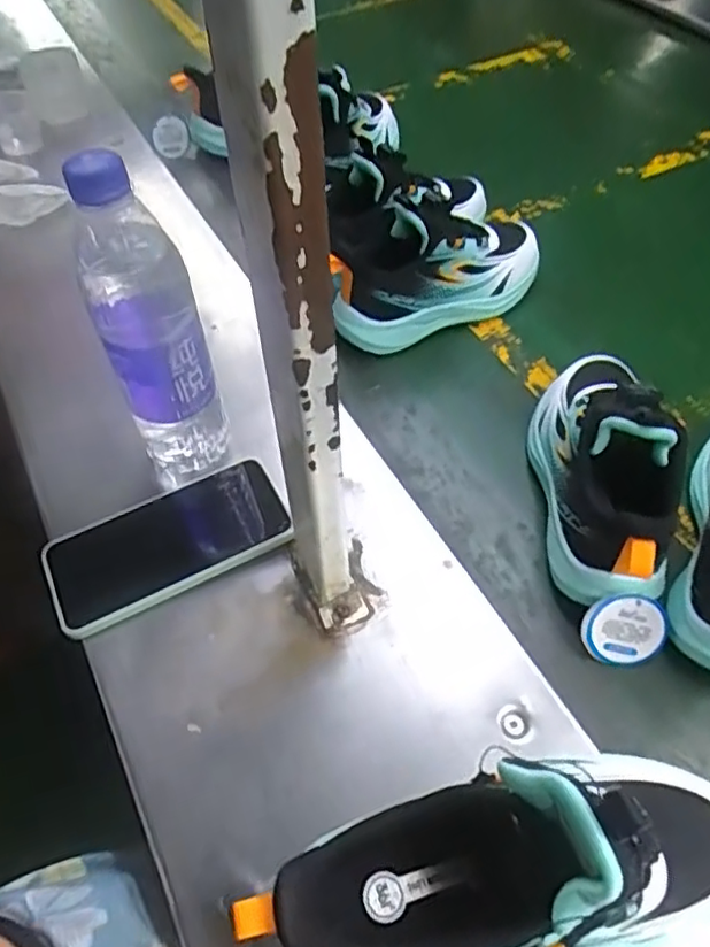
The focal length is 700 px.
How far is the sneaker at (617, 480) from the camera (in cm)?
47.5
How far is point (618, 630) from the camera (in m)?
0.436
